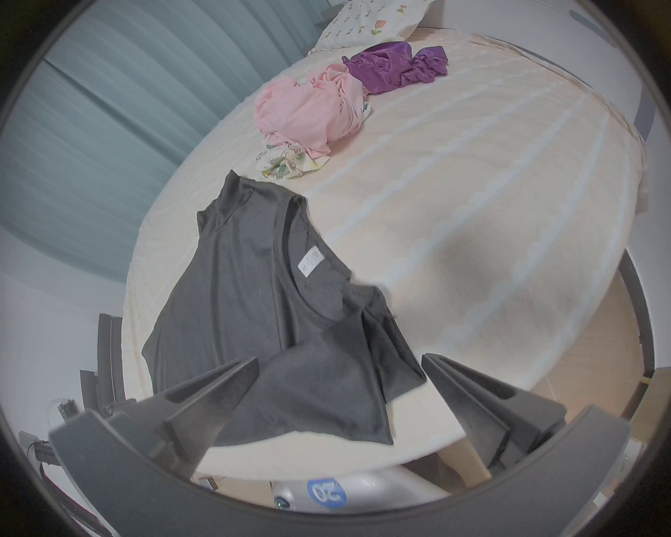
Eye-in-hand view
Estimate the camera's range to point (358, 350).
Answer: 143 millimeters
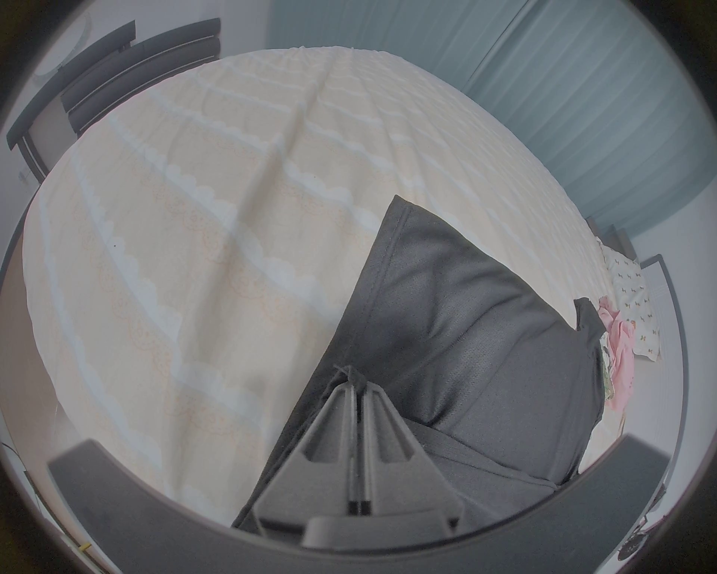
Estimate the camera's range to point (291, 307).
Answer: 113 millimeters
